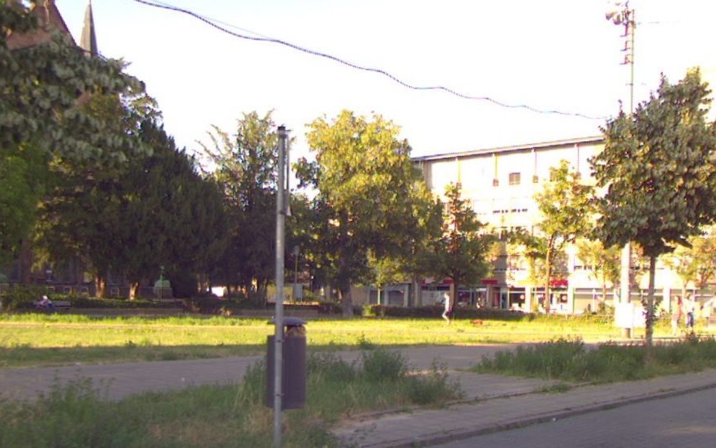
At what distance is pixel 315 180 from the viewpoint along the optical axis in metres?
63.9

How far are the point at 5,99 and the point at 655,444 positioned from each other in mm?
7298

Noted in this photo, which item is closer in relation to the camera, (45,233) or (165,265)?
(165,265)

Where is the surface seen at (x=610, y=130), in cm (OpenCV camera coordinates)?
(559, -198, 1897)

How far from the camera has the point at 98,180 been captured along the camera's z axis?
1979 inches

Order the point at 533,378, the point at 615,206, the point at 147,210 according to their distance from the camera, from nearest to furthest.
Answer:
the point at 533,378 < the point at 615,206 < the point at 147,210

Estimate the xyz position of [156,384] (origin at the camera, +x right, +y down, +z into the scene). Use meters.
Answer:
(-2.78, 2.12, 10.76)

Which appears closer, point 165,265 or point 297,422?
point 297,422

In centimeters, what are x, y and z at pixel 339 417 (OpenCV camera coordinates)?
(-20, 193, 827)

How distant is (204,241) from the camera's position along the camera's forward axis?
5011 centimetres

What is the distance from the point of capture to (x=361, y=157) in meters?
57.2

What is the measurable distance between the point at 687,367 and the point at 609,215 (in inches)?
137

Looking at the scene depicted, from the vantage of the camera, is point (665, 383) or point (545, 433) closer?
point (545, 433)

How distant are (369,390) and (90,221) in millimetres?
37808

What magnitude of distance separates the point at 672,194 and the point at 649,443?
10.1 m

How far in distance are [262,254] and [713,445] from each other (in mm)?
48634

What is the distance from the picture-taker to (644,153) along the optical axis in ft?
63.6

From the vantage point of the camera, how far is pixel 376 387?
10.7 m

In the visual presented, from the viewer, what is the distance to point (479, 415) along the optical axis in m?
9.40

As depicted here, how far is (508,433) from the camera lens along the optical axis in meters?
8.66

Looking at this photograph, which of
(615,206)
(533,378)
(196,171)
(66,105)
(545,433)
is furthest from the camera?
(196,171)

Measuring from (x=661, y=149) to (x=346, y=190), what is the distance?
3853 centimetres

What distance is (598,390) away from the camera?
12.7 metres
